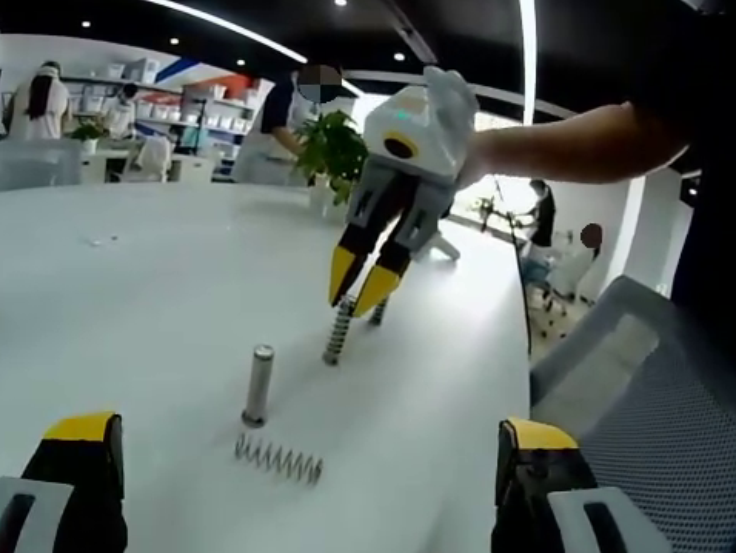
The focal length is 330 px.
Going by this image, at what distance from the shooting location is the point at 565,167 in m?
0.291

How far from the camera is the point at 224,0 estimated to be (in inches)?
104.89

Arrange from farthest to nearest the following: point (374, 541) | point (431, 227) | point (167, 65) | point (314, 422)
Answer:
point (167, 65), point (431, 227), point (314, 422), point (374, 541)

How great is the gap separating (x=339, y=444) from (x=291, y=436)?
32mm

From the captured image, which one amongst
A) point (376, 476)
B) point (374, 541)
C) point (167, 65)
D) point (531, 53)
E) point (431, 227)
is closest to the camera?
point (374, 541)

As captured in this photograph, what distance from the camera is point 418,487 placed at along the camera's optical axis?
0.172 m

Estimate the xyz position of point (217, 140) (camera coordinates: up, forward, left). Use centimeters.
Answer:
(194.7, 397.8, 207.7)

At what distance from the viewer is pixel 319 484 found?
158 millimetres

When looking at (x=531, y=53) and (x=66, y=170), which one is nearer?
(x=66, y=170)

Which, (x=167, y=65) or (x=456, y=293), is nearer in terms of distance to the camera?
(x=456, y=293)

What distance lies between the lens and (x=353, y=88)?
5.037m

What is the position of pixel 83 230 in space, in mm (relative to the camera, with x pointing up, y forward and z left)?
(79, 391, 475)

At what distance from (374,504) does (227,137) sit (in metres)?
4.964

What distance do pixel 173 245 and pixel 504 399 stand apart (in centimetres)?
49.4

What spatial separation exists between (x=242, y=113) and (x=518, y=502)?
5406 mm

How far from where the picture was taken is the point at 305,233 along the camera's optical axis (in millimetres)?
722

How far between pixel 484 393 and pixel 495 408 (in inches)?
0.89

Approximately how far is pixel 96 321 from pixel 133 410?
0.121m

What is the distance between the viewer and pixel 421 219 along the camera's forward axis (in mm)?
259

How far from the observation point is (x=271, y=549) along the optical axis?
0.110 metres

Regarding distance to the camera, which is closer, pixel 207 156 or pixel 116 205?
pixel 116 205

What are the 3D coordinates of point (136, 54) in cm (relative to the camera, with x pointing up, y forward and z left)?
(324.0, 294.7, 316.0)

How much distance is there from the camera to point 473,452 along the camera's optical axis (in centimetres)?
21.1
